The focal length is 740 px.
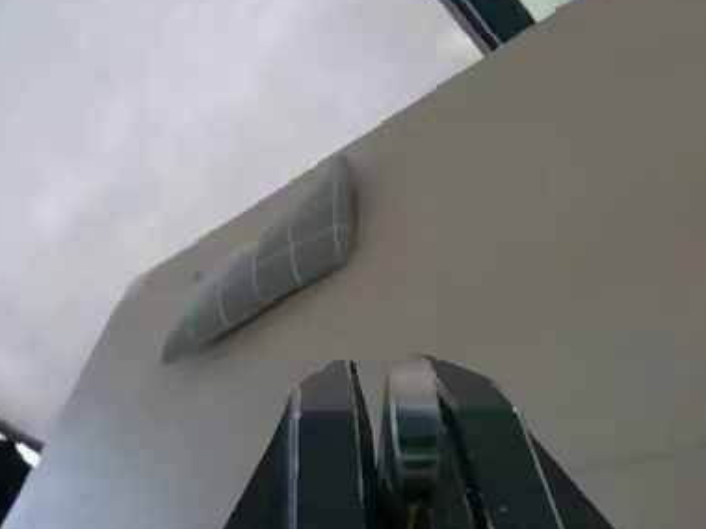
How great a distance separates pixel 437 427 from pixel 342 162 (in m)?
0.560

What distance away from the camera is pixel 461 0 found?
75.4 cm

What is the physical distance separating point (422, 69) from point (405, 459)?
2.682 ft

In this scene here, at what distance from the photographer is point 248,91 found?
36.42 inches

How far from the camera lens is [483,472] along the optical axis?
0.068 metres

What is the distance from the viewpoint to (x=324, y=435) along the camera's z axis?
7.2 centimetres

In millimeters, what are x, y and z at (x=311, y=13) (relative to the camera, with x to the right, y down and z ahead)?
(-47, -277, 837)

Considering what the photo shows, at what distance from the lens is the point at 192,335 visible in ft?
2.053

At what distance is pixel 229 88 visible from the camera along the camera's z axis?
930 millimetres

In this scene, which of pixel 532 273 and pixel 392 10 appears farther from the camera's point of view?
pixel 392 10

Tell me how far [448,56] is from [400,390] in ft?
2.610

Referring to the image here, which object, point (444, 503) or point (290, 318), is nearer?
point (444, 503)

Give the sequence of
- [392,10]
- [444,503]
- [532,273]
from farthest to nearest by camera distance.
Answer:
[392,10]
[532,273]
[444,503]

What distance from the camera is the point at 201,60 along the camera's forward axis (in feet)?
2.992

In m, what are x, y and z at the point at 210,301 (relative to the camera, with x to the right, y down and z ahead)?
(-0.120, 0.032, 0.616)

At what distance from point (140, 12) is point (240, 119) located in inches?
6.86

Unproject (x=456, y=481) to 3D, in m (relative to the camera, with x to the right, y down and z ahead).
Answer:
(0.010, 0.021, 0.069)

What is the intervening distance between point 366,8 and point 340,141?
0.177 meters

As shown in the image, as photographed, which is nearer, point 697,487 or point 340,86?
point 697,487

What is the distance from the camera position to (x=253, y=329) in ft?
1.981

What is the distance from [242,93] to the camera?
930mm

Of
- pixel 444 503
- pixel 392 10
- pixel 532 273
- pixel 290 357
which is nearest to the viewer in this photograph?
pixel 444 503

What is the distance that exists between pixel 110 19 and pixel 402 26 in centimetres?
35.4
